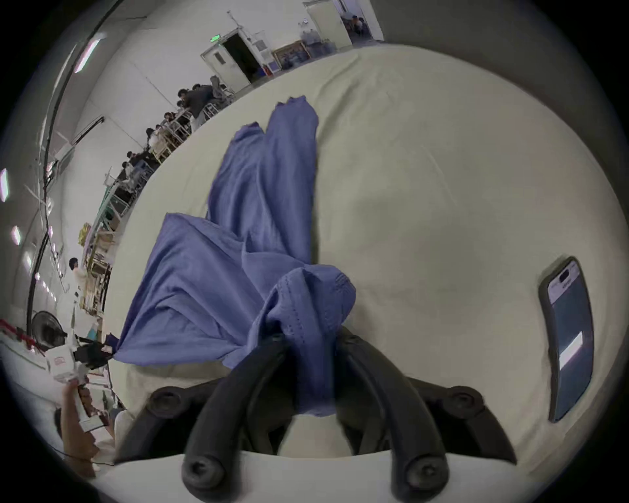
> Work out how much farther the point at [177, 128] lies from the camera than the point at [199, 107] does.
1.5 ft.
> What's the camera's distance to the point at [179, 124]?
10.6 ft.
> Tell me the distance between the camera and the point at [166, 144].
11.0 ft.
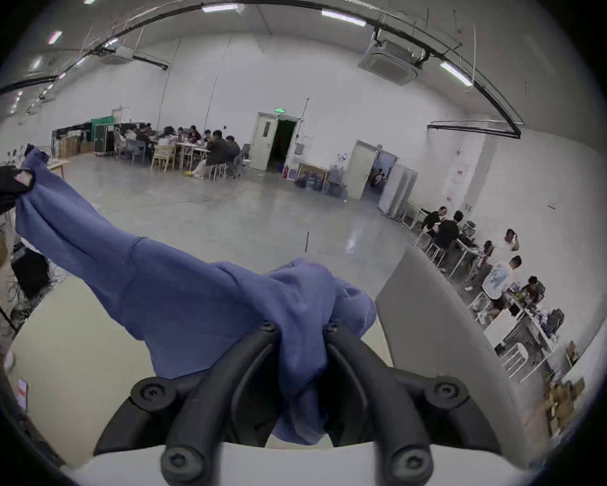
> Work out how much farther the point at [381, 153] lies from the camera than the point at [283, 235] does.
11.4 ft.
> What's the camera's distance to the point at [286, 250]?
8.1 ft.
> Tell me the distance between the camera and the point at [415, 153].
19.2 ft.
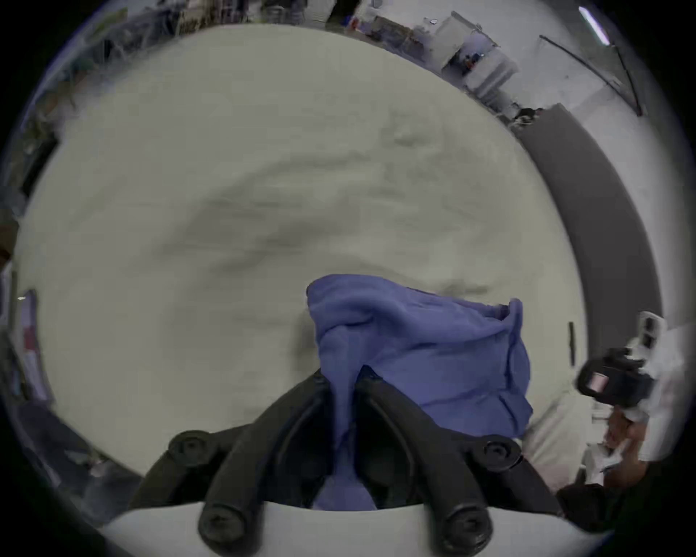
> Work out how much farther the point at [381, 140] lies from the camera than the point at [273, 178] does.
0.2 ft.
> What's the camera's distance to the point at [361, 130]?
0.8 ft.
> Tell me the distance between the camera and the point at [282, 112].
0.7 ft.
